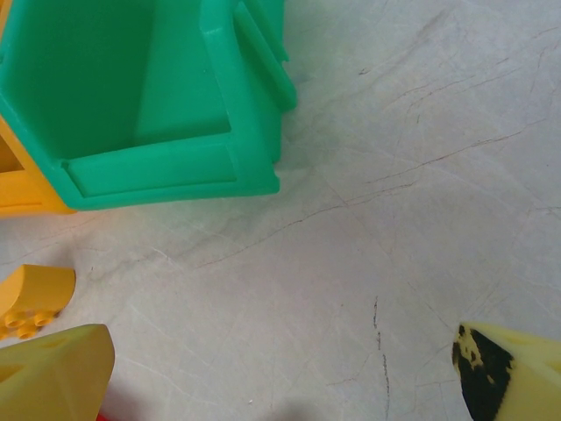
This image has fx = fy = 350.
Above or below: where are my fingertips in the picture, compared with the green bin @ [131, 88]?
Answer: Below
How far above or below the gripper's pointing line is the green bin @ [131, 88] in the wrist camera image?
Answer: 1.8 inches up
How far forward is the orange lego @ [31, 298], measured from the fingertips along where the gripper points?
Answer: 3.2 inches
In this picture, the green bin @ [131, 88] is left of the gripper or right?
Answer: Left
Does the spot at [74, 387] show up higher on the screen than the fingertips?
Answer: No
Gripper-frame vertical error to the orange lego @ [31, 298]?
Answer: 2.2 inches down
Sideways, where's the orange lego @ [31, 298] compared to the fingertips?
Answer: 5.5 inches left
